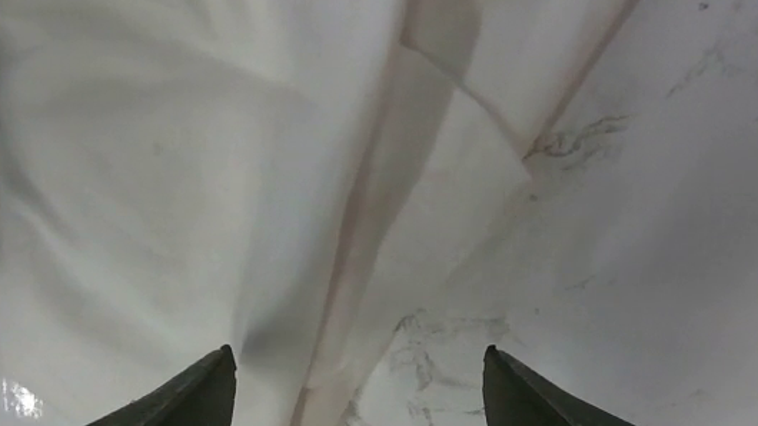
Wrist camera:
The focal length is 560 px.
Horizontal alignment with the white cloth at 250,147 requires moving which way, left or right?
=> Left!
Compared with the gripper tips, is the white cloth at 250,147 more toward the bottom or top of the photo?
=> The white cloth at 250,147 is closer to the top edge than the gripper tips.
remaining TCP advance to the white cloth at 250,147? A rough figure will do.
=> About 6 cm along the axis.
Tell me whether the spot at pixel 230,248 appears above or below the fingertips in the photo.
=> The spot at pixel 230,248 appears above the fingertips in the photo.
